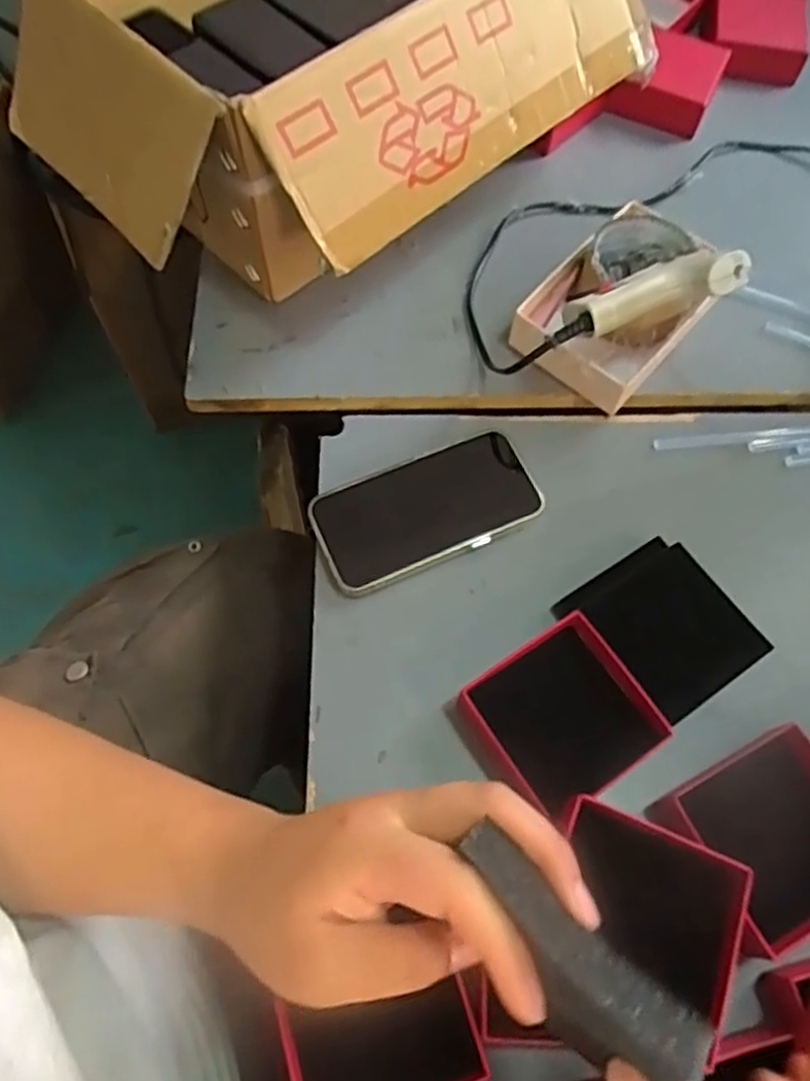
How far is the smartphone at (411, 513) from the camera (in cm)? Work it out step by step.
Opposite edges: (320, 552), (526, 469)
True span across the view ≈ 14.8 cm
Span in the image = sqrt((526 - 320)^2 + (552 - 469)^2) = 222 px
Focal length ≈ 750 px
Depth = focal length * true span / span in the image = 750 * 14.8 / 222 = 50.0 cm
